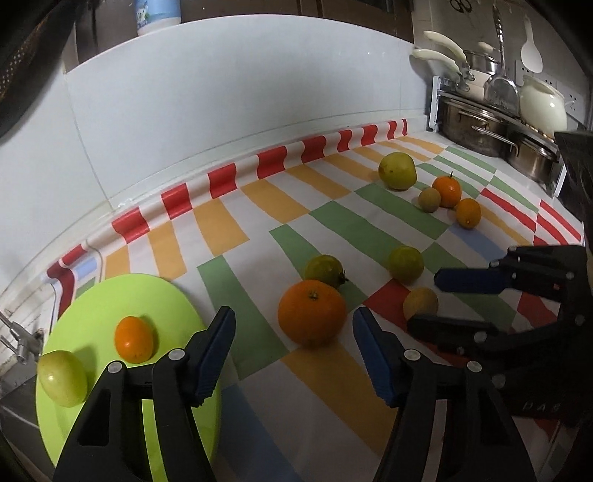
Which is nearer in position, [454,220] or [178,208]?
[454,220]

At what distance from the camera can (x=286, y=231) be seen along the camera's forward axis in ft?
0.733

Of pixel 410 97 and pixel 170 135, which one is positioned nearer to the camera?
pixel 170 135

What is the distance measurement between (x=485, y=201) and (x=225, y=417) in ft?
1.263

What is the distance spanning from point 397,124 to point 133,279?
532mm

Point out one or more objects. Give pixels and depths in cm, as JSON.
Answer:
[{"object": "large orange", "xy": [312, 312], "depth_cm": 12.3}, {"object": "white wall", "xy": [230, 111], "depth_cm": 24.9}]

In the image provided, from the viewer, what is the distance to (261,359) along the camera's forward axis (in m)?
0.135

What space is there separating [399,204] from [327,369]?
200 mm

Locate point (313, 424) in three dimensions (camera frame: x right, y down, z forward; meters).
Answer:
(0.011, 0.098, 0.102)

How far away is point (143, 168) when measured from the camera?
225 millimetres

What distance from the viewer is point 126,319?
0.126 meters

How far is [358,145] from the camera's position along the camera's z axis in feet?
1.232

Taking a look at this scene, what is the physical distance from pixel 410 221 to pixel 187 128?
28.4 cm

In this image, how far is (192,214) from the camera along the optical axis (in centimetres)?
26.5

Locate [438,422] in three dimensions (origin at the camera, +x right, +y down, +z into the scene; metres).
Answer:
(0.087, 0.103, 0.087)

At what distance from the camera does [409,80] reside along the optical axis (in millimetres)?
374

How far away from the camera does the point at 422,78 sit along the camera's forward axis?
389 mm

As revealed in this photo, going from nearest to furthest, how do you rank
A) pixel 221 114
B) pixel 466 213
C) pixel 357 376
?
pixel 357 376, pixel 466 213, pixel 221 114
